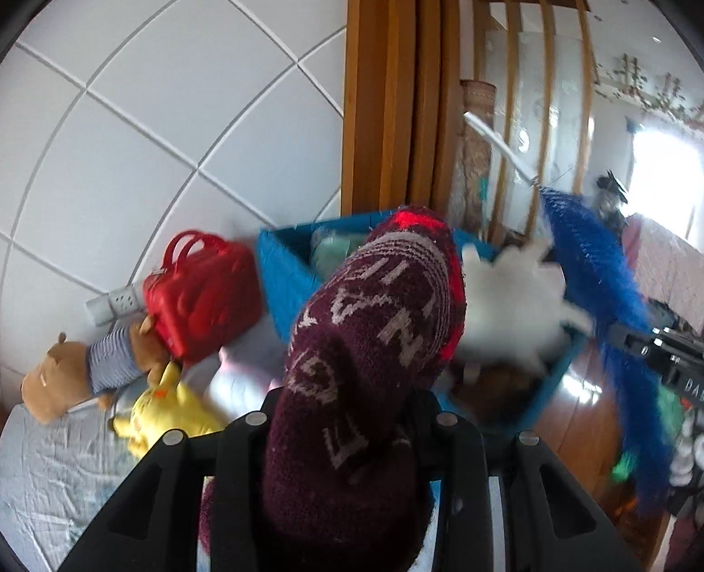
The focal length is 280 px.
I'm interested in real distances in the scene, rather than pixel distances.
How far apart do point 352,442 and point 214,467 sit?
4.3 centimetres

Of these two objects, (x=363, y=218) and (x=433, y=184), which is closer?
(x=363, y=218)

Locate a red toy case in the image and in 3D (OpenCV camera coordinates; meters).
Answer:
(198, 291), at (-0.336, 0.012, 0.550)

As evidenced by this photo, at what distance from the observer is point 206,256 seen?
23.64 inches

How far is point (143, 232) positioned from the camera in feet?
1.886

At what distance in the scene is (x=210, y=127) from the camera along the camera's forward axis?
1.881 ft

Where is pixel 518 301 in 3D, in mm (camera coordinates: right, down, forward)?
(225, 20, 331)

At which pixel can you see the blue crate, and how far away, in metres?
[285,278], 0.448 metres

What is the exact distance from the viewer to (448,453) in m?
0.066

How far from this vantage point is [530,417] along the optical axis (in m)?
0.212

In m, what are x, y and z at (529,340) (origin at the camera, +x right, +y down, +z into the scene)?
(0.248, 0.074, 0.331)

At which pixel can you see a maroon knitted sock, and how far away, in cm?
[367, 332], 8.2 cm

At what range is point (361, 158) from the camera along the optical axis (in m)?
0.788

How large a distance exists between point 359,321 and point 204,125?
0.743 m

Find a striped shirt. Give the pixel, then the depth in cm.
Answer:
(112,361), 44.3 cm

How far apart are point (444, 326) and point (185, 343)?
2.015ft

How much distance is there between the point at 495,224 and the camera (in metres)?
1.381

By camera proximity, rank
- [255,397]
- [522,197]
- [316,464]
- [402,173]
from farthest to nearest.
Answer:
[522,197], [402,173], [255,397], [316,464]

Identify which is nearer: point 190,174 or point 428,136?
point 190,174

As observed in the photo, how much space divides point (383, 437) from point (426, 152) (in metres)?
1.001

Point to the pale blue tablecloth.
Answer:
(44,469)

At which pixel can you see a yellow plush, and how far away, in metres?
[166,410], 0.368 metres

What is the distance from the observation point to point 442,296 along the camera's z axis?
111 mm
